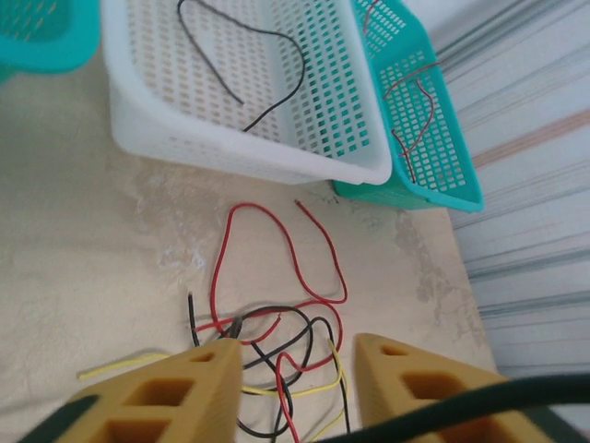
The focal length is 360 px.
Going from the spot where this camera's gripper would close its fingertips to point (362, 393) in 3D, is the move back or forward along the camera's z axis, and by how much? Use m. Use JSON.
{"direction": "back", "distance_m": 0.018}

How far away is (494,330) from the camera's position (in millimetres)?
705

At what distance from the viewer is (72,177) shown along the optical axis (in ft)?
0.798

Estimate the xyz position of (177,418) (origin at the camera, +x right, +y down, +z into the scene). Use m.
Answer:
(-0.019, 0.032, 0.058)

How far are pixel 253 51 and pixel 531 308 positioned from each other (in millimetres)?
660

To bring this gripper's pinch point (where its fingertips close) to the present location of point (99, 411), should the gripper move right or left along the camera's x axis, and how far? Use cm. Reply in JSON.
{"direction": "left", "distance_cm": 3.3}

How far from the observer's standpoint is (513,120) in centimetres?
70.0

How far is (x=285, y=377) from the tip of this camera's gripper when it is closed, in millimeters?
243

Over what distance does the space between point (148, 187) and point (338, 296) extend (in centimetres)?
23.1

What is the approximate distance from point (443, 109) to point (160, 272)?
515 millimetres

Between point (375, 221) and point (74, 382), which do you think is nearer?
point (74, 382)

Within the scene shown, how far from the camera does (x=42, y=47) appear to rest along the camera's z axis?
150 millimetres

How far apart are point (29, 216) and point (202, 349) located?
0.198 metres

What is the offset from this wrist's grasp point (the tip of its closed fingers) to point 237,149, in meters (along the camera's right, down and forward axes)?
(-0.033, -0.075, 0.121)

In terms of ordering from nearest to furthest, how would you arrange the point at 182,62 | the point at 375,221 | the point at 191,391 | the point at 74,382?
the point at 191,391 < the point at 74,382 < the point at 182,62 < the point at 375,221

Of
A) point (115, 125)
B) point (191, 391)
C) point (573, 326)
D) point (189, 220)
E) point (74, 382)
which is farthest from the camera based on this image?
point (573, 326)

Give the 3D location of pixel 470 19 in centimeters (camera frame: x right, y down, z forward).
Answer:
(38.1, -42.3, 75.5)

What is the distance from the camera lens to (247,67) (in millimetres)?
402

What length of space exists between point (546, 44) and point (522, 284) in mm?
453

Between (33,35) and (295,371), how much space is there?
0.995 feet

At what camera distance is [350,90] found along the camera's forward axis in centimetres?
38.1

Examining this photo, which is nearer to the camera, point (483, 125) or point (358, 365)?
point (358, 365)

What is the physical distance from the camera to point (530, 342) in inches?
26.11

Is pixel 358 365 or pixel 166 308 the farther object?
pixel 166 308

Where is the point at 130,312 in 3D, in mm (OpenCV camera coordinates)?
(-109, 63, 242)

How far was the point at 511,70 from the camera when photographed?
706 millimetres

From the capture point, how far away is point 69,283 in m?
0.223
